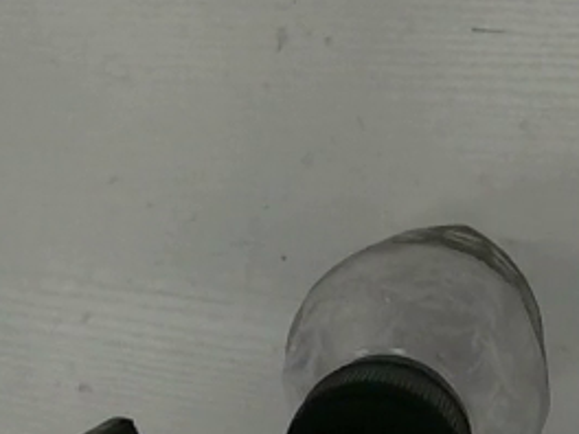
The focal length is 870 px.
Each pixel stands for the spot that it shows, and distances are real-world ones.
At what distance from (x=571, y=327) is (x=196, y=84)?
0.141 metres

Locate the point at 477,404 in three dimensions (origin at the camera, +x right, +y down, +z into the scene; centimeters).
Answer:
(3.6, 3.6, 15.9)

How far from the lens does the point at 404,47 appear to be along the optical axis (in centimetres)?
26.7

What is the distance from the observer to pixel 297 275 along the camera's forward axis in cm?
28.0

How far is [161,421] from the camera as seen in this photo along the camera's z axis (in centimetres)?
29.6

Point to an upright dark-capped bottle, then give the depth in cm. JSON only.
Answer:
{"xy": [415, 367], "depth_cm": 14.8}

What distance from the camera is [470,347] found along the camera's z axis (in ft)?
0.538

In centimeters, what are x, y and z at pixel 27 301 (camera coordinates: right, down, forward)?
(-8.9, 3.0, 30.5)

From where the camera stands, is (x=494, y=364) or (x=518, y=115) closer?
(x=494, y=364)

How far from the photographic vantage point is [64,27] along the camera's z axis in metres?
0.294

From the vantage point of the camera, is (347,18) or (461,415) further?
(347,18)

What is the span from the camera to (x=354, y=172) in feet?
0.896

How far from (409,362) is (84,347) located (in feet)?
0.585

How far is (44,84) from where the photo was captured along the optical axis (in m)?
0.297

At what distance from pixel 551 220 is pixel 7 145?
0.590ft

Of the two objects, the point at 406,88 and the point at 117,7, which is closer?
the point at 406,88

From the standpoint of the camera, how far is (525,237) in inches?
10.28

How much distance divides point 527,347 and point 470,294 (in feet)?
0.059
